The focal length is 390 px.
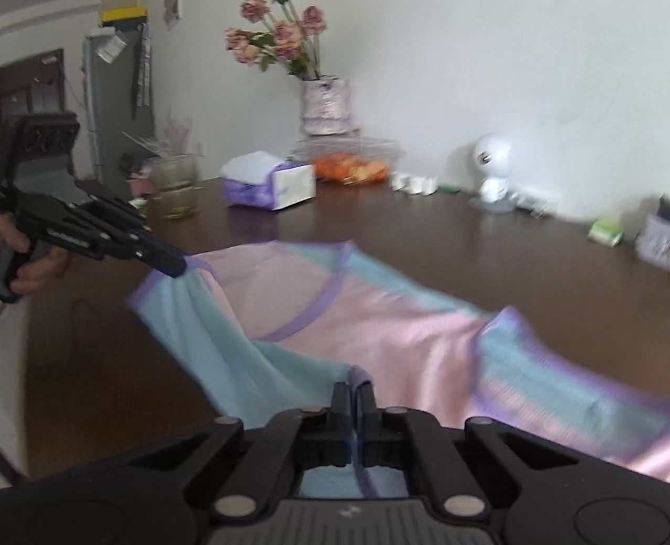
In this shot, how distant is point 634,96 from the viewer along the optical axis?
1.458 feet

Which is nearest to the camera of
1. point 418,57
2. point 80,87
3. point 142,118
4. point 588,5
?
point 588,5

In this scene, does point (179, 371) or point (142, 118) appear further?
point (142, 118)

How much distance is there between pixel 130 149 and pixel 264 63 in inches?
94.92

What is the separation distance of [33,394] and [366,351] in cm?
28.9

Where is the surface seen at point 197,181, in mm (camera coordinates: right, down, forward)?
(-258, -174, 693)

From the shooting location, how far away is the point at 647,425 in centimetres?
18.7

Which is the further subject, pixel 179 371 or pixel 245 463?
pixel 179 371

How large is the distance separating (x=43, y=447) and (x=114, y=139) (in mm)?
3183

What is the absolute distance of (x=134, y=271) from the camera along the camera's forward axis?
464 mm

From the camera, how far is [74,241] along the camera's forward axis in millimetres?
236

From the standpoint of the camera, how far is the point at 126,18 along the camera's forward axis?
241.2 centimetres

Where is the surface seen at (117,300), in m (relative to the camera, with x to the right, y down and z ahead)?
(-0.248, 0.028, 0.395)

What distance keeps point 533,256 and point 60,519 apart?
51.1 centimetres

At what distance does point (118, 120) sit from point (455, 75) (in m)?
2.907

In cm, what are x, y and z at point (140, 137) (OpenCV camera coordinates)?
(-159.1, -112.7, 278.8)

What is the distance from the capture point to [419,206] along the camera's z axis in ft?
2.136

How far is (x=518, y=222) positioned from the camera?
57.6 cm

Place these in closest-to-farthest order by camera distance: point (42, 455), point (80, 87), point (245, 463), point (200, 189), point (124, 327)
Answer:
point (245, 463) < point (42, 455) < point (124, 327) < point (200, 189) < point (80, 87)

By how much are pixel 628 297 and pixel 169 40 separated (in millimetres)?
2791

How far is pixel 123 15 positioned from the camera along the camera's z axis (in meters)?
2.413

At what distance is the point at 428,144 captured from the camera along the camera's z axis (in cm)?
83.2

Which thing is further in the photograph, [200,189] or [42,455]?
[200,189]
